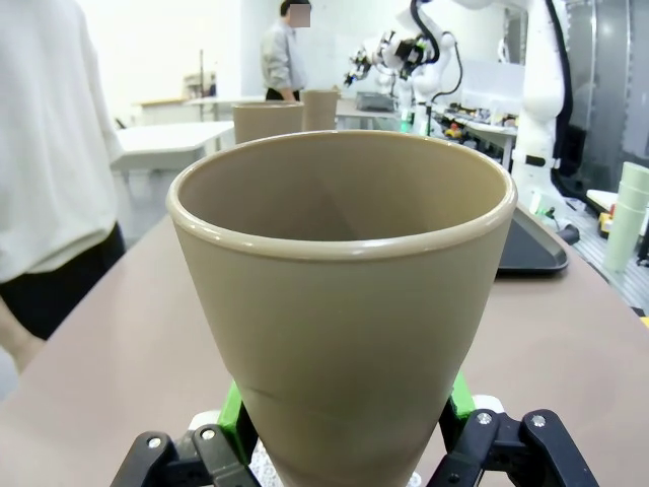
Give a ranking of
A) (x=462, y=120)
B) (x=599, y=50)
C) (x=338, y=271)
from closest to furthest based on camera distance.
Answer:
(x=338, y=271), (x=462, y=120), (x=599, y=50)

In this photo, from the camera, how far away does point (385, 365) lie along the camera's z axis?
67 mm

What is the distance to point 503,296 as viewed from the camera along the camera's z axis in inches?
13.62

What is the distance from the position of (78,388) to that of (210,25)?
4.744 metres

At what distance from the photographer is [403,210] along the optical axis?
0.117m

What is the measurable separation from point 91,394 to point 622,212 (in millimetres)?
956

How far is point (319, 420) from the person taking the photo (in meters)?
0.078

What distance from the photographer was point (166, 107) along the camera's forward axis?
375.5cm

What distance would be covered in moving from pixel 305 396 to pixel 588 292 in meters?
0.413

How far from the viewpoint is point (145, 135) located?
131.9 cm

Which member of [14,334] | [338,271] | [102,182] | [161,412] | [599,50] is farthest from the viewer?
[599,50]

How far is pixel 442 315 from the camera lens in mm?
64

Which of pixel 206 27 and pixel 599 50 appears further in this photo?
pixel 206 27

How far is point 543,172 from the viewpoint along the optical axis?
833 mm

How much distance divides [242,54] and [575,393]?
4068 millimetres

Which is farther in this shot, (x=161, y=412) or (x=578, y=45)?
(x=578, y=45)

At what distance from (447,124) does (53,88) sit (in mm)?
2368

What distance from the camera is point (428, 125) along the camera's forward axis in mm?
2203

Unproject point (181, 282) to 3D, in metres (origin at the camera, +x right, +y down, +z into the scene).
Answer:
(-0.146, 0.034, 0.357)

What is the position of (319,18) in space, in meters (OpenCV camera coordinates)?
(-0.061, -3.235, 4.496)

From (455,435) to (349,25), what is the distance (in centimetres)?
542.3

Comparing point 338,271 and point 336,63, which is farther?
point 336,63

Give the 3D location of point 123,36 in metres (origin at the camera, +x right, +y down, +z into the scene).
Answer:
(-2.707, -2.871, 3.862)
